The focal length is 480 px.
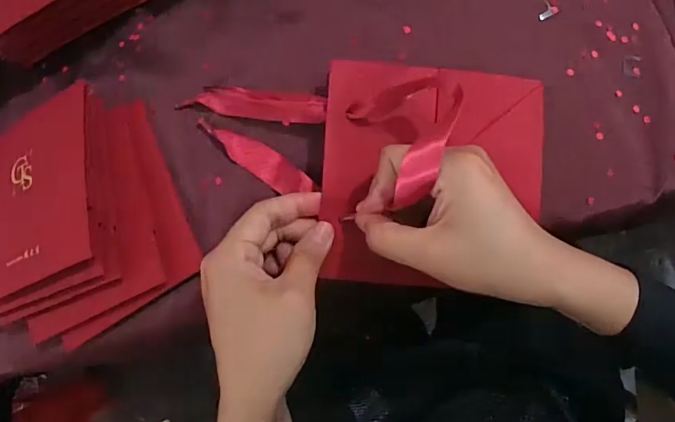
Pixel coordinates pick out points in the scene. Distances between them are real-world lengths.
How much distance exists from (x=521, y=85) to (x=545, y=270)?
0.13 m

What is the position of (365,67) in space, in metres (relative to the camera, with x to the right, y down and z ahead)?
(0.016, -0.090, 0.290)

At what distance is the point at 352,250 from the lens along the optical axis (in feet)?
0.94

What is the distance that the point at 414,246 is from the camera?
0.24m

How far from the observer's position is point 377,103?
0.29m

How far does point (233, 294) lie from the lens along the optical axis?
0.789ft

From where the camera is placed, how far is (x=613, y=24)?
0.953ft

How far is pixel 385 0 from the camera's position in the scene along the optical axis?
1.031 ft

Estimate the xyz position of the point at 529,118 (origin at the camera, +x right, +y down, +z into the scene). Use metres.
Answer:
(0.121, -0.062, 0.288)

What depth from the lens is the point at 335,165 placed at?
11.17 inches

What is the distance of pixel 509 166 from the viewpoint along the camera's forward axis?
28.5 centimetres

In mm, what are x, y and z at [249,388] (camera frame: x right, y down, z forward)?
(-48, 93, 239)

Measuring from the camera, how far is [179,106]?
330mm
